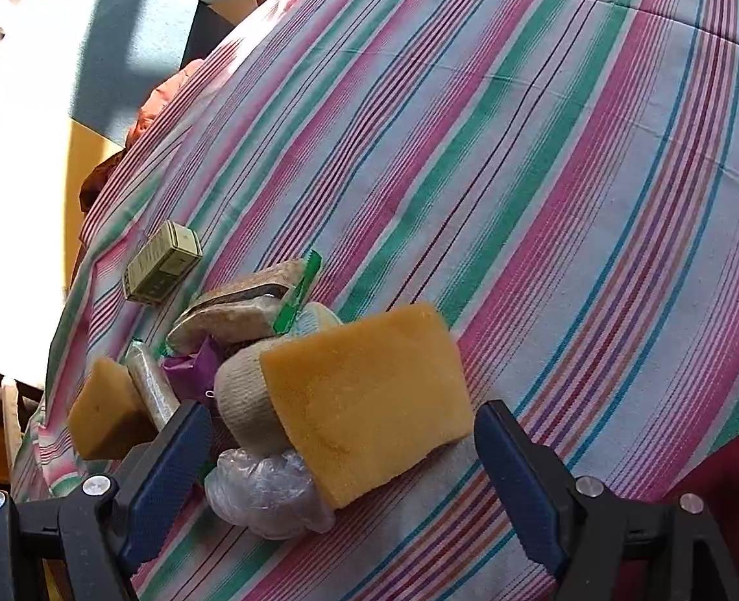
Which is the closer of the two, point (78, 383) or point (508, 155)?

point (508, 155)

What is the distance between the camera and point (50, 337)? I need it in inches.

32.3

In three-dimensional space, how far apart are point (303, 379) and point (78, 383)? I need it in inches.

15.7

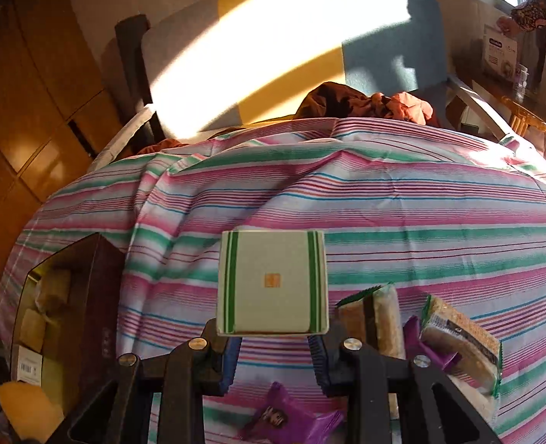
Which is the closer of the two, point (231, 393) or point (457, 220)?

point (231, 393)

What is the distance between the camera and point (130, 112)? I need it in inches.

43.5

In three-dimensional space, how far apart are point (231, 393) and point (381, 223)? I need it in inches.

8.8

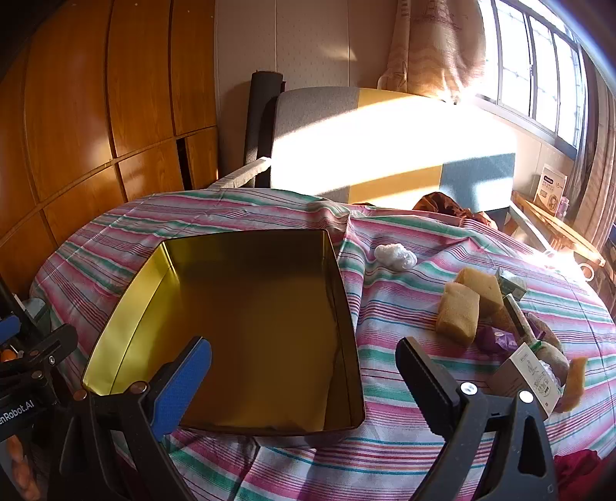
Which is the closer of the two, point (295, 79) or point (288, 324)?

point (288, 324)

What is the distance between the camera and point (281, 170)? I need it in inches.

40.3

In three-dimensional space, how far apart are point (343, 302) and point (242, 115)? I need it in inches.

53.7

